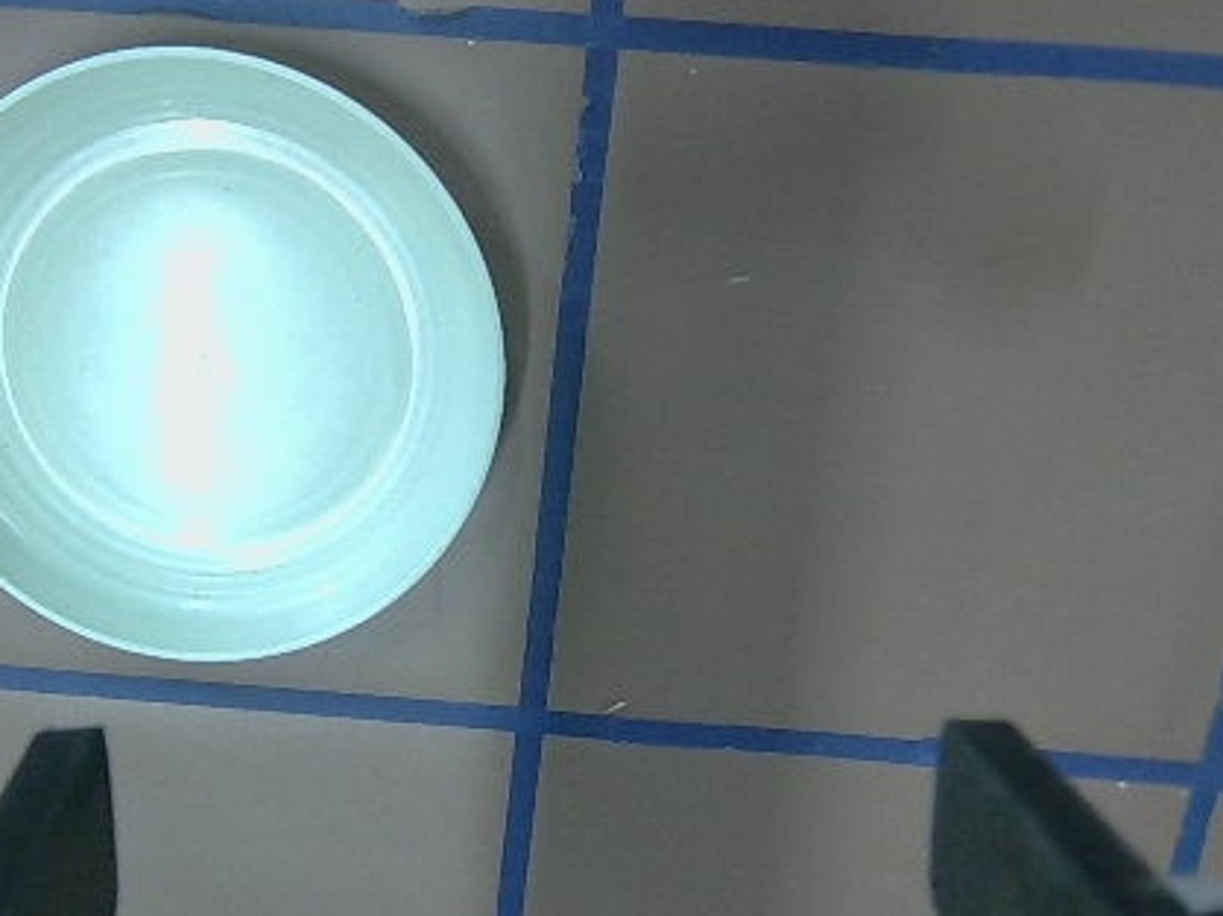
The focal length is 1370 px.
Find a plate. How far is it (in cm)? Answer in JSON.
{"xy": [194, 323], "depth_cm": 44.1}
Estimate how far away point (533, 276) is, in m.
0.439
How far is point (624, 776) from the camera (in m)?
0.490
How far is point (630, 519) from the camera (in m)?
0.462
